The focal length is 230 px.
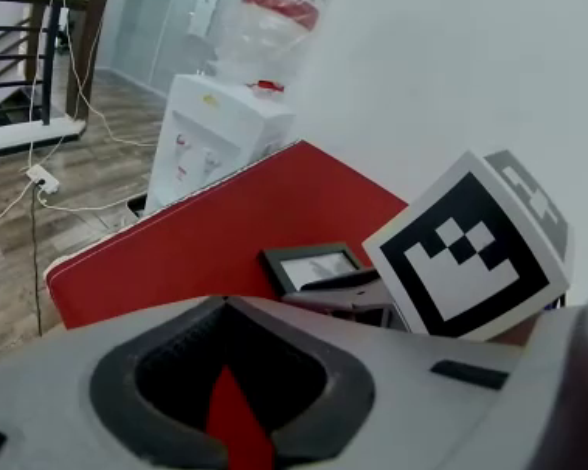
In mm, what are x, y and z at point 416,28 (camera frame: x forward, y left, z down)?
(546, -425, -584)

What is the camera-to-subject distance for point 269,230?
320mm

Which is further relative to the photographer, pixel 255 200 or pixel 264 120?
pixel 264 120

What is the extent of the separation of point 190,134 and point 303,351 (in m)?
0.611

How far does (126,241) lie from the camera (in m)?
0.183

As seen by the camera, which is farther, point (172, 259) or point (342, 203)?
point (342, 203)

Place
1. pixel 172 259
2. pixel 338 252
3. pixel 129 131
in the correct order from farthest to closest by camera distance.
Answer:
pixel 129 131
pixel 338 252
pixel 172 259

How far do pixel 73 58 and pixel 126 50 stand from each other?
294.5 cm

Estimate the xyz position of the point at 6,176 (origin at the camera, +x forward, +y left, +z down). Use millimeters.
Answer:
(654, 1578, -242)

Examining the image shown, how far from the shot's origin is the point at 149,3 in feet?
6.892

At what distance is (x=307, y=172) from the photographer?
56.0cm

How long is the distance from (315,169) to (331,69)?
372 mm

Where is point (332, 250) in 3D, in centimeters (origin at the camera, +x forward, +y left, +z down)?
(33.4, -5.3, 2.1)

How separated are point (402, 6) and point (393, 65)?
19.6 centimetres

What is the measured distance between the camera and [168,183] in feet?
2.083

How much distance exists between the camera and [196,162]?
0.571 meters

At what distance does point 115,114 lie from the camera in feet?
5.697

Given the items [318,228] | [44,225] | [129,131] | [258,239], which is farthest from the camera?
[129,131]

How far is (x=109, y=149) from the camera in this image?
4.359 feet

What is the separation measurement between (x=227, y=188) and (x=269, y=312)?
0.272 meters

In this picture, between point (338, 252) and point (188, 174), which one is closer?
point (338, 252)

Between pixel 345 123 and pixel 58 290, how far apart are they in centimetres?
81.7

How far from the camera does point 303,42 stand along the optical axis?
1.554ft
